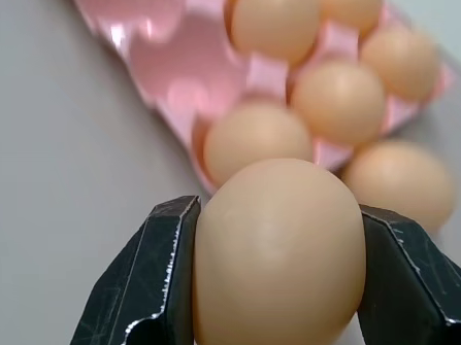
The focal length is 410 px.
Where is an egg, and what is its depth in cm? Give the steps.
Location: (280, 248)
Edge pixels: (194, 268), (365, 268)
Apparent size = 365 - 194 = 171 px
Physical size ~ 3.5 cm
Depth = focal length * physical size / apparent size = 410 * 3.5 / 171 = 8.4 cm
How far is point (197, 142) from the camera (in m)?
0.165
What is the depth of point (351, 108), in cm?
16.7
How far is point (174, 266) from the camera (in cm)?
6.8
